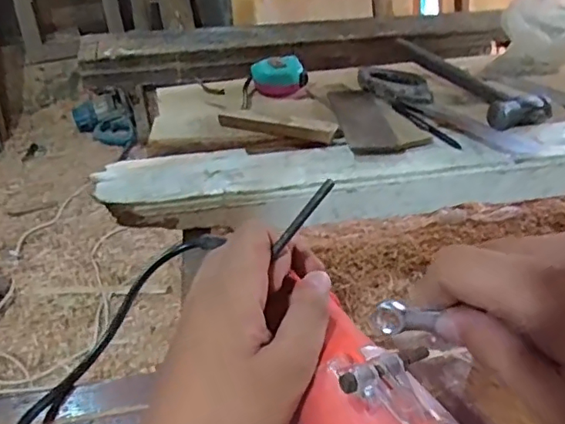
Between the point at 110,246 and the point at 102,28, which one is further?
the point at 102,28

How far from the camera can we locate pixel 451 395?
337 mm

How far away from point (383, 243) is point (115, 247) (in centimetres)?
65.1

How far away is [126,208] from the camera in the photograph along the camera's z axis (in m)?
0.571

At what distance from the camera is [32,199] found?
1569 mm

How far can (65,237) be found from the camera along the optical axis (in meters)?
1.430

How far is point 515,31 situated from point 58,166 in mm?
1339

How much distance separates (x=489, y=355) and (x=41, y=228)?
4.651ft

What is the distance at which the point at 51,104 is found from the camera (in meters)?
1.954

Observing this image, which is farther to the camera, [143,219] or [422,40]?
[422,40]

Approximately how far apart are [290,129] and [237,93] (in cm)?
16.7

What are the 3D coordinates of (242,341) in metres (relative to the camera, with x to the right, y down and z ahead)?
(-0.019, 0.062, 0.263)

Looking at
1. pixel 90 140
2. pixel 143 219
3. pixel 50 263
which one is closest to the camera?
pixel 143 219

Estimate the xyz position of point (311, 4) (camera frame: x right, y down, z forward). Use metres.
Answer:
(0.098, -0.695, 1.850)

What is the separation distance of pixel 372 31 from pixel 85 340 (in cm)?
83.4

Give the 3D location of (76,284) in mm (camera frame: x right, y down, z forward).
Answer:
(-463, 162, 1242)

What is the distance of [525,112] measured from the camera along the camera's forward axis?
721 mm

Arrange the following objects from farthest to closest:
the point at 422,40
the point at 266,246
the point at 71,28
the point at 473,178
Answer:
1. the point at 71,28
2. the point at 422,40
3. the point at 473,178
4. the point at 266,246

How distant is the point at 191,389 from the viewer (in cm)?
25.4

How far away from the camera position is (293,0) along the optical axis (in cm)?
182.0

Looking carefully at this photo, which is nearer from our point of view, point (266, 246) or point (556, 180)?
point (266, 246)

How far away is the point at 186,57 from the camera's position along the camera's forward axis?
99.9 centimetres

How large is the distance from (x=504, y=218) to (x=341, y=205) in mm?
766
